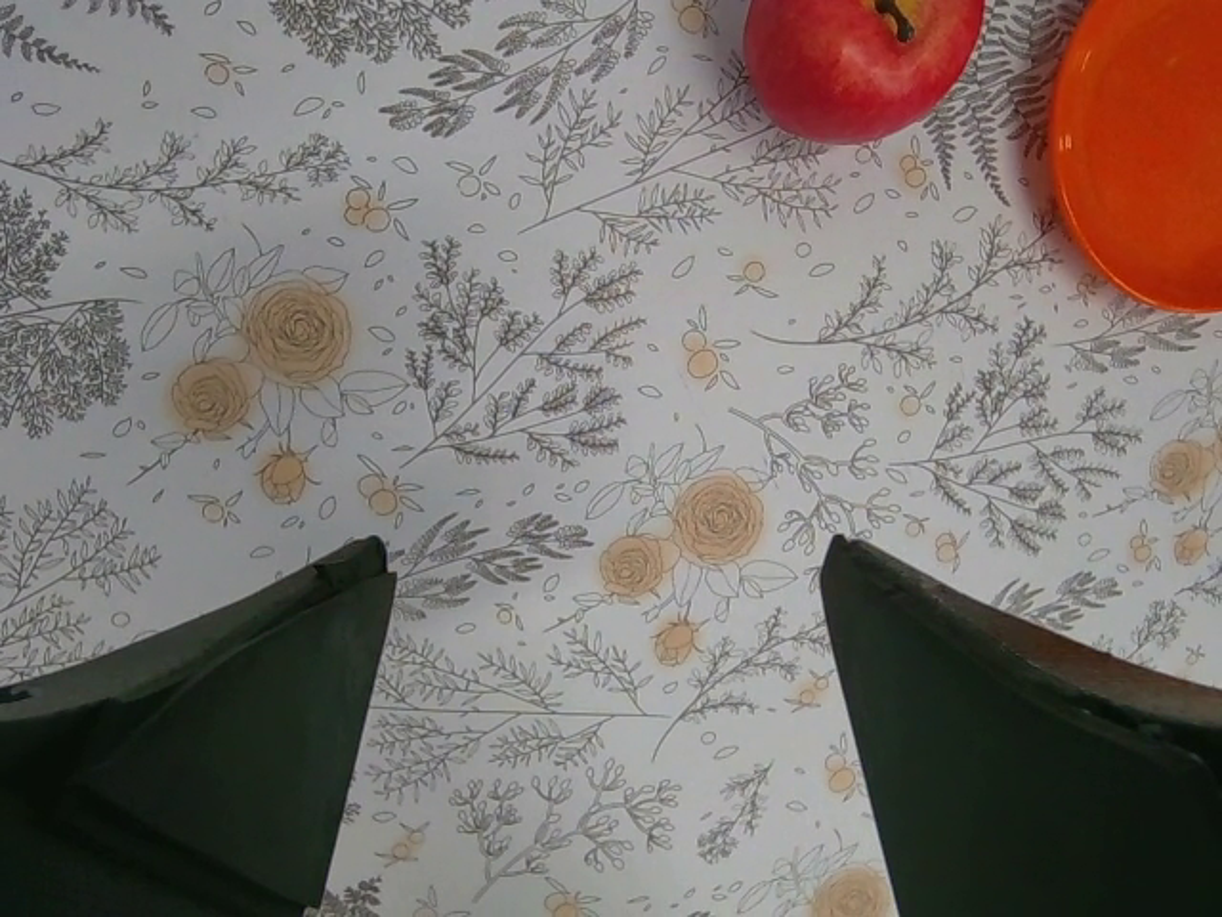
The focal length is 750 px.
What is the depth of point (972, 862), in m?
0.086
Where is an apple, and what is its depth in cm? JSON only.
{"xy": [846, 71], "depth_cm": 23.3}
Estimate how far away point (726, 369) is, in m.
0.306
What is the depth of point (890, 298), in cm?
31.2
